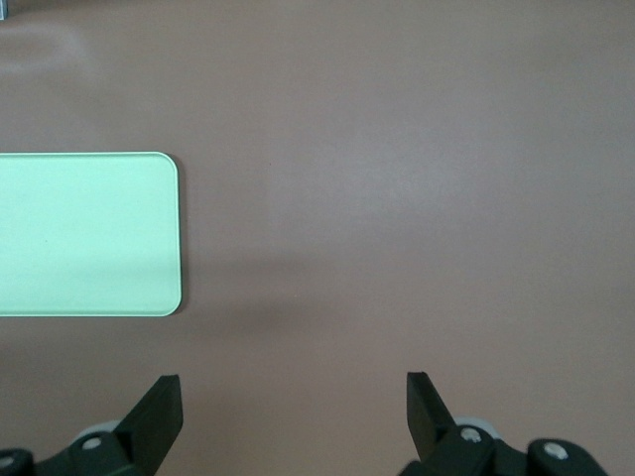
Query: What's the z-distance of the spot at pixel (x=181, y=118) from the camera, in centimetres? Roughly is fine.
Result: approximately 61 centimetres
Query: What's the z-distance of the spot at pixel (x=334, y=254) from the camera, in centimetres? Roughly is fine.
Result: approximately 62 centimetres
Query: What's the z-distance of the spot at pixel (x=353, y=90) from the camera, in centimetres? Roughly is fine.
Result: approximately 60 centimetres
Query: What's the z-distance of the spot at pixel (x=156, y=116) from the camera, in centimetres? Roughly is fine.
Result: approximately 61 centimetres
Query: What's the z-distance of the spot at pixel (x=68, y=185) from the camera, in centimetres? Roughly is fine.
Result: approximately 62 centimetres
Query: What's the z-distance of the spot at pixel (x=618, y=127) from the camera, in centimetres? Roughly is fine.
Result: approximately 59 centimetres
